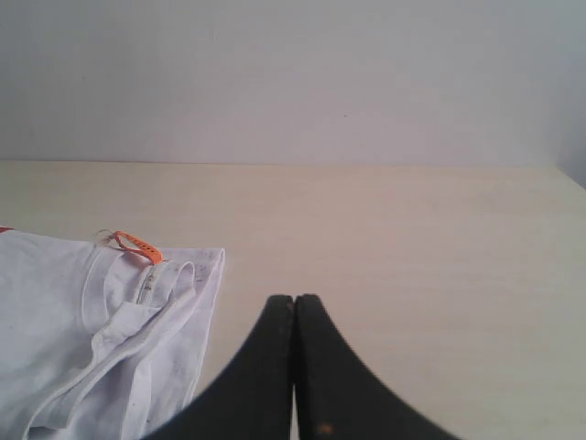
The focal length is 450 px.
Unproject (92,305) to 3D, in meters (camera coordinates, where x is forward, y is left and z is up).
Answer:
(0.389, 0.171, -0.087)

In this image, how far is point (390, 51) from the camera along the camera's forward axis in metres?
0.568

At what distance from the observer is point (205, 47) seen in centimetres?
56.6

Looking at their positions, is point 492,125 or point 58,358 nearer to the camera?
point 58,358

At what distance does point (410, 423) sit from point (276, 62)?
0.556 m

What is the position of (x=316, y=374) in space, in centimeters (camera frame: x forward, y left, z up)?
(7.9, -0.4, -3.0)

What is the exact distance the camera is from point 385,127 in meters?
0.636

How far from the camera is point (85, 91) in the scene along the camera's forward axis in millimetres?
605

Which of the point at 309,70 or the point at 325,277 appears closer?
the point at 325,277

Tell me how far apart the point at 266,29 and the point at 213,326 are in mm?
360

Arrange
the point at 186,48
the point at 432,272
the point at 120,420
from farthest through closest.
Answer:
1. the point at 186,48
2. the point at 432,272
3. the point at 120,420

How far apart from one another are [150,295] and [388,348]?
0.207m

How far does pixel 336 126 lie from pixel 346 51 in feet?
0.344

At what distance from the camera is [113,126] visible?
0.637 meters

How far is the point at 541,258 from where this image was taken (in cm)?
48.3

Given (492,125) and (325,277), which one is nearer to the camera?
(325,277)

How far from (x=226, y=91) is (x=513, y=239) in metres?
0.397

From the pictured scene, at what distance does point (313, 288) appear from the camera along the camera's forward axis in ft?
1.410

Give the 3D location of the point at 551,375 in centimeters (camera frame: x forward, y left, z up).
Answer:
(34.9, -19.9, -13.1)

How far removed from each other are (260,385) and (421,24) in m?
0.556

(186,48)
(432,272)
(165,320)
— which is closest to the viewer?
(165,320)

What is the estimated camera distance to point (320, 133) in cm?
64.2

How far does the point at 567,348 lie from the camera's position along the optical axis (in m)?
0.372
